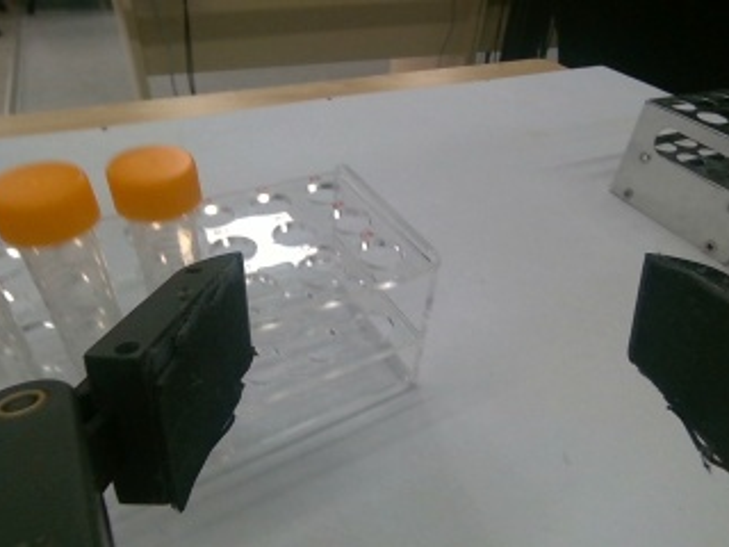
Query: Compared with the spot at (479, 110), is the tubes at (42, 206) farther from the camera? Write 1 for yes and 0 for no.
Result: 0
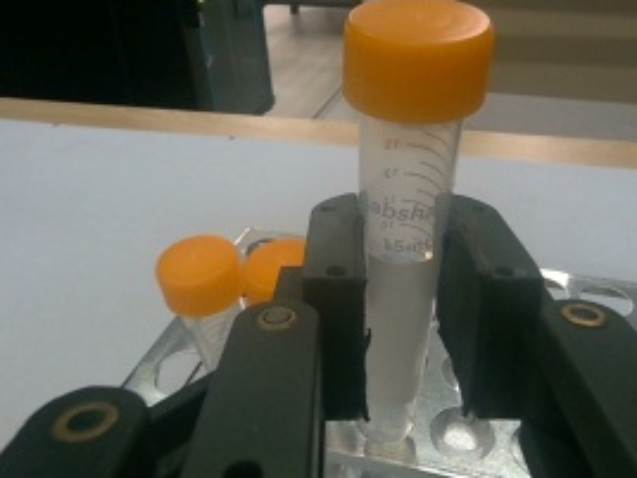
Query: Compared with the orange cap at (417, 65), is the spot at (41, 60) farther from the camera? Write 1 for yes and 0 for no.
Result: 1
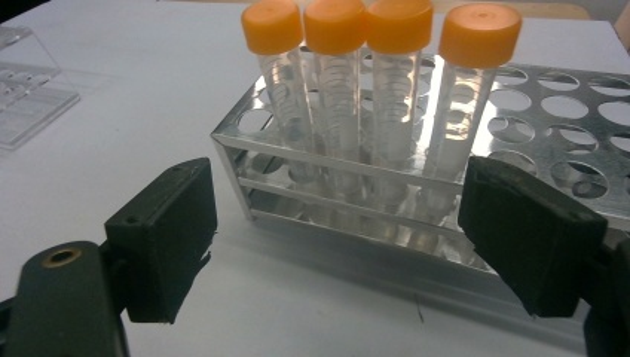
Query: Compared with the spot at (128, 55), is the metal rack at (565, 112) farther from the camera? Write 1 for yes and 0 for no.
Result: 0
